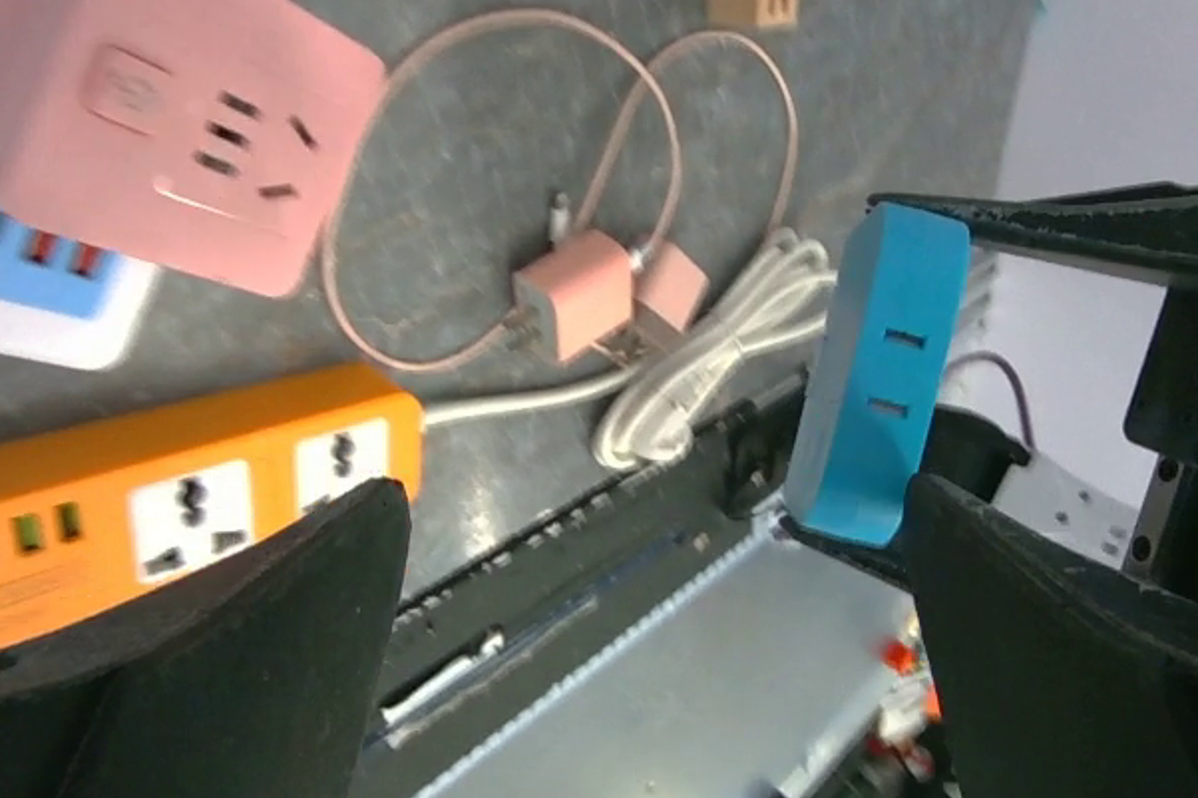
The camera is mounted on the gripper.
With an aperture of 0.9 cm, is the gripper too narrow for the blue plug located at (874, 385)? Yes.
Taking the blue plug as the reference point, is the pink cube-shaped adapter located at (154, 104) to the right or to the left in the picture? Left.
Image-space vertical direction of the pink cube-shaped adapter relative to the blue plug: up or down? Up.
